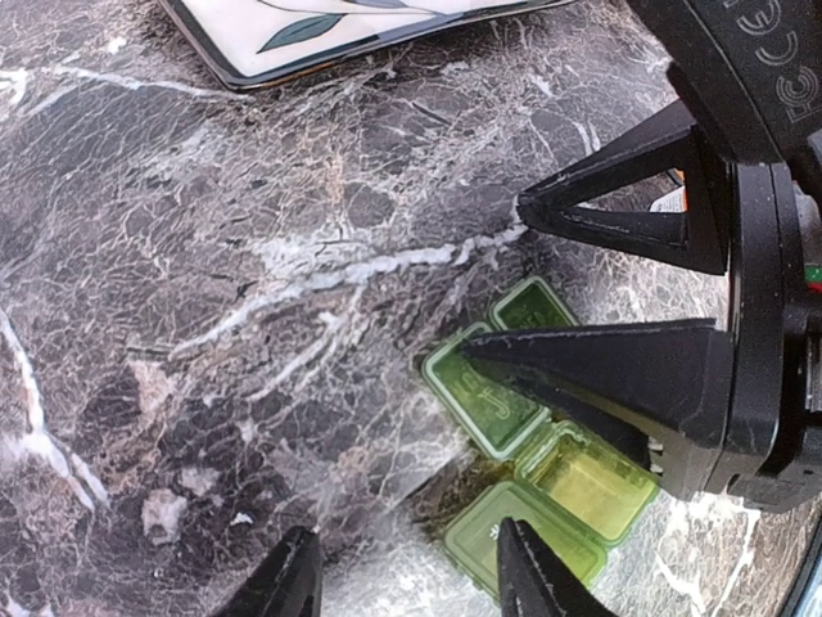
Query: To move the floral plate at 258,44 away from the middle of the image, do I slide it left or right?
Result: left
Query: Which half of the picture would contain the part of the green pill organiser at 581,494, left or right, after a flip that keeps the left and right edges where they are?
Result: right
